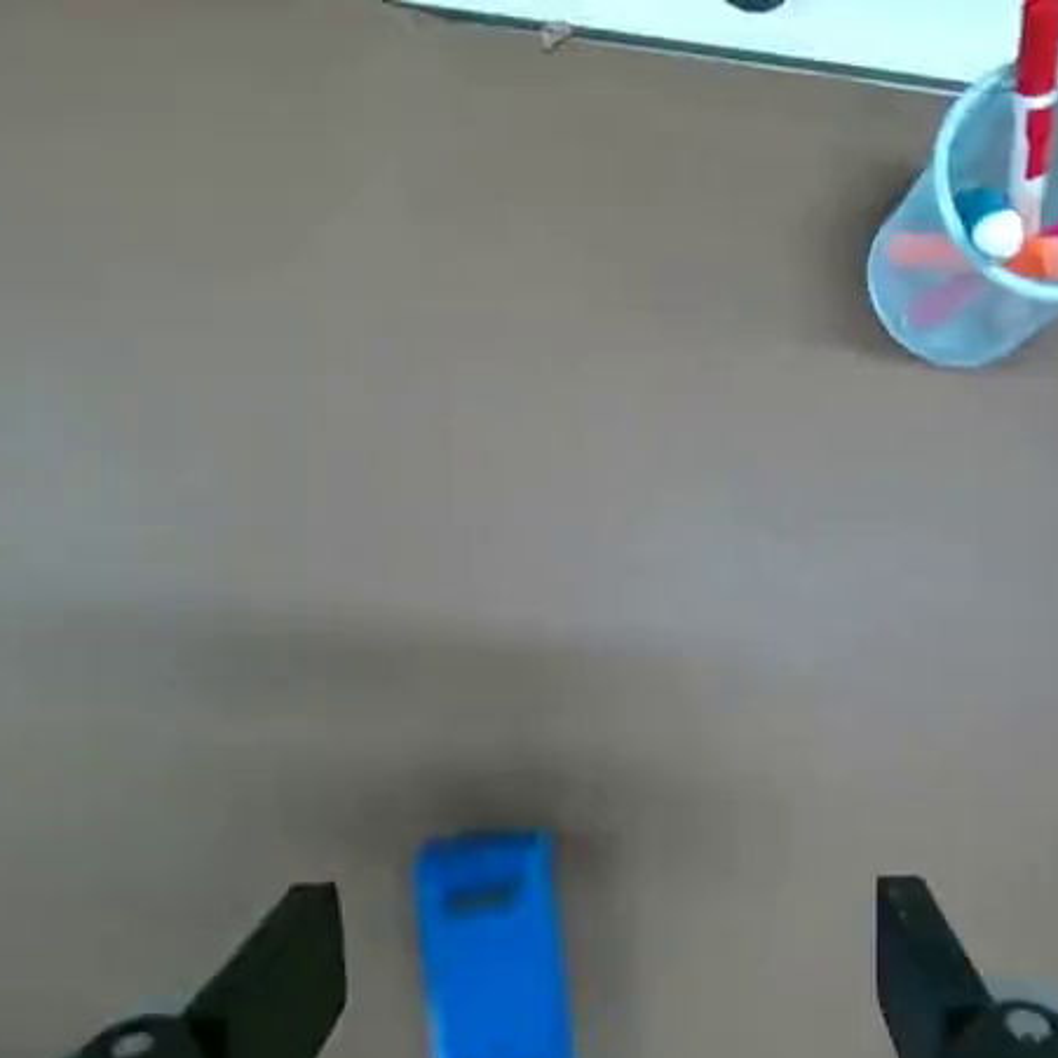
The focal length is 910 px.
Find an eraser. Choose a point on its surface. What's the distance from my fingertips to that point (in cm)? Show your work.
Where the fingertips would meet: at (617, 885), depth ≈ 15.6 cm
Eraser: at (493, 972), depth ≈ 35.2 cm
Ahead = object depth - fingertip depth = 35.2 - 15.6 = 19.6 cm
Right of the fingertips ≈ -5.9 cm
Down from the fingertips ≈ 10.3 cm
Straight-line distance = √(ahead² + right² + down²) = √(19.6² + (-5.9)² + 10.3²) = 22.9 cm
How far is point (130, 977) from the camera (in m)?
0.381
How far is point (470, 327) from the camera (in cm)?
40.2
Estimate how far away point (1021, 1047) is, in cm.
9.2
